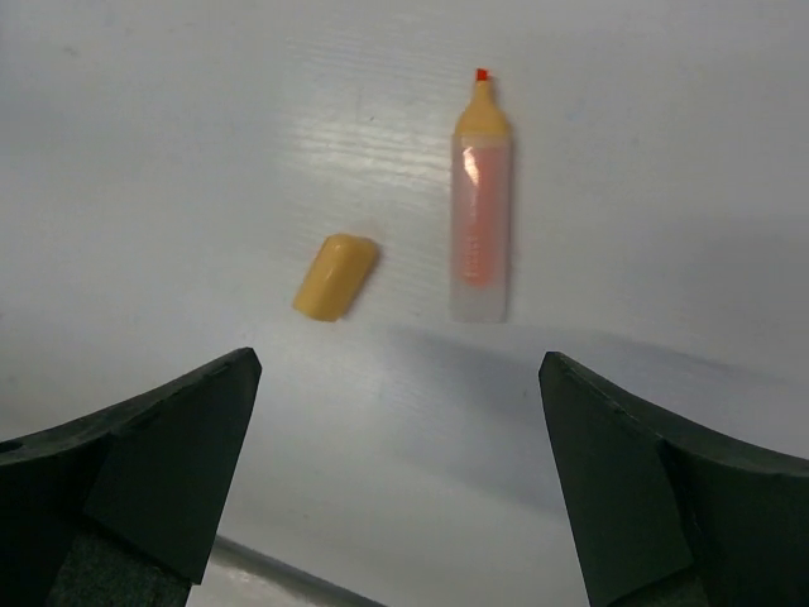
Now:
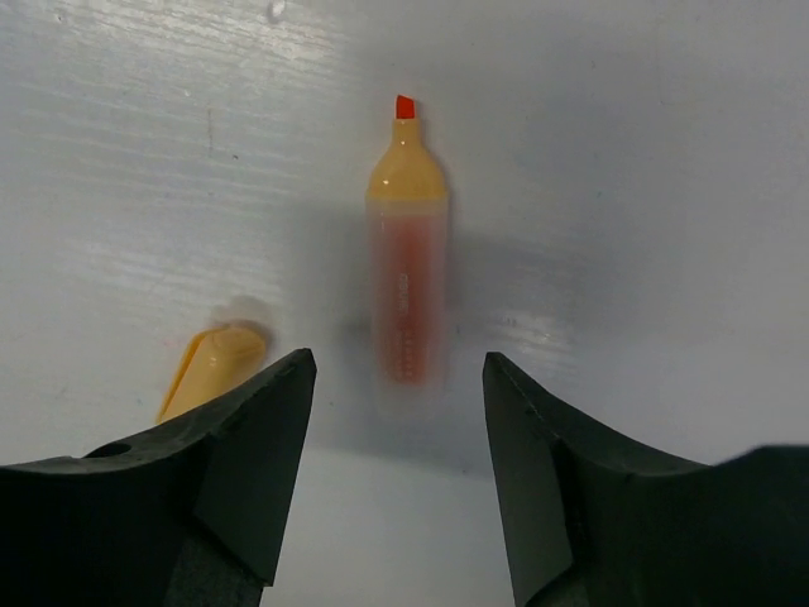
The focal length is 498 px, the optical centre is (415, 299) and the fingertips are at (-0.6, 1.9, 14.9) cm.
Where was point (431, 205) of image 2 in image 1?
[496, 139]
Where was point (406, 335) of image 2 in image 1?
[473, 240]
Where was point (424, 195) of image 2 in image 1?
[490, 131]
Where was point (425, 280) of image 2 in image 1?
[489, 196]
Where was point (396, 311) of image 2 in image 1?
[466, 219]
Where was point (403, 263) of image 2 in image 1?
[474, 182]
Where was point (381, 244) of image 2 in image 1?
[459, 170]
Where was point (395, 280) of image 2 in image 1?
[467, 194]
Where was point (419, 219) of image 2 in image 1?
[486, 149]
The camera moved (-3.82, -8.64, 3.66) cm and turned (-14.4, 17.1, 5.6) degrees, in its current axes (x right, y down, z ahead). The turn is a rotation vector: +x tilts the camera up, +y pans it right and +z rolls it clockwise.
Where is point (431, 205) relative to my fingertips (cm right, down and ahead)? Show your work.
In image 1: (496, 139)
Lens distortion: small
Without the rotation = (496, 139) rotated by (14.4, -17.1, -5.6) degrees = (322, -16)
Shift in y = -16 − 205 = -221 px
Pixels from centre = -16 − 299 = -315 px
Depth = (focal length × move down − pixels from centre × move ahead) ÷ shift = (498 × (-8.64) − (-315) × 3.66) ÷ (-221) = (-4302.72 − (-1152.9)) ÷ (-221) = -3149.82 ÷ (-221) = 14.3 cm
Right of the camera = (x − centre x) × depth ÷ focal length = (431 − 415) × 14.3 ÷ 498 = 0.5 cm
Down from the camera = (y − centre y) × depth ÷ focal length = (205 − 299) × 14.3 ÷ 498 = -2.7 cm
From the fingertips = (right, down, depth) − fingertips = (0.5, -2.7, 14.3) − (-0.6, 1.9, 14.9) = (1.1, -4.6, -0.6) cm
Between the fingers? no
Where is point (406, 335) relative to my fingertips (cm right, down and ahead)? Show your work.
In image 1: (473, 240)
Lens distortion: small
Without the rotation = (473, 240) rotated by (14.4, -17.1, -5.6) degrees = (308, 106)
Shift in y = 106 − 335 = -229 px
Pixels from centre = 106 − 299 = -193 px
Depth = (focal length × move down − pixels from centre × move ahead) ÷ shift = (498 × (-8.64) − (-193) × 3.66) ÷ (-229) = (-4302.72 − (-706.38)) ÷ (-229) = -3596.34 ÷ (-229) = 15.7 cm
Right of the camera = (x − centre x) × depth ÷ focal length = (406 − 415) × 15.7 ÷ 498 = -0.3 cm
Down from the camera = (y − centre y) × depth ÷ focal length = (335 − 299) × 15.7 ÷ 498 = 1.1 cm
From the fingertips = (right, down, depth) − fingertips = (-0.3, 1.1, 15.7) − (-0.6, 1.9, 14.9) = (0.3, -0.8, 0.8) cm
Between the fingers? maybe
